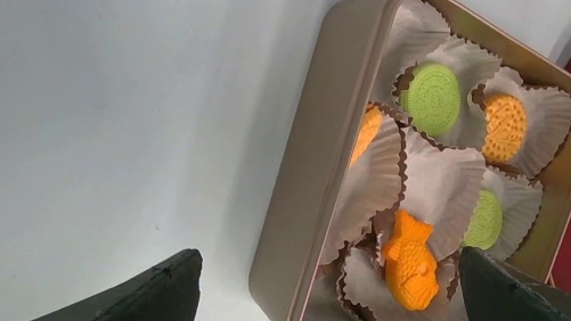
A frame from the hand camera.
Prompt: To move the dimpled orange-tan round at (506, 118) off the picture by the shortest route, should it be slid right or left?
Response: right

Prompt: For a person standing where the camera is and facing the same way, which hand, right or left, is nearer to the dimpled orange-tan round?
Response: right

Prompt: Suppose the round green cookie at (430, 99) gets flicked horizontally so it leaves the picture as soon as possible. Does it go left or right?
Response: right

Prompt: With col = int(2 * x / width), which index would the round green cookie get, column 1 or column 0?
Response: column 1

